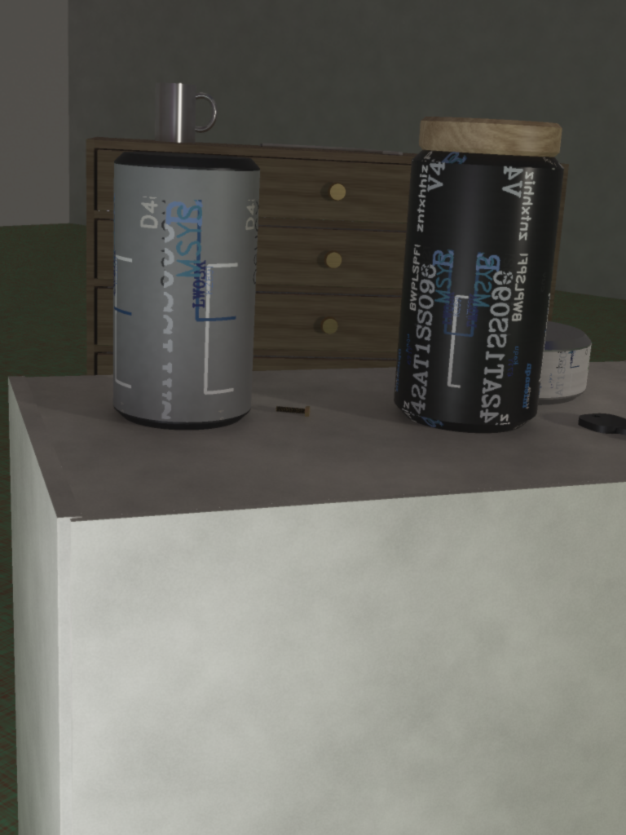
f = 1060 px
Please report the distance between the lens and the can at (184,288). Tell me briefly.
46.8 cm.
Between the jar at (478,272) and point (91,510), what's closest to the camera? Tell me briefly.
The nearer one is point (91,510).
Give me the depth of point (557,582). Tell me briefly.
45.0 cm, roughly.
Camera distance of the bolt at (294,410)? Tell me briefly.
It's about 52.4 cm away.
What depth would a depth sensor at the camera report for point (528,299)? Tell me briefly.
49.4 cm.
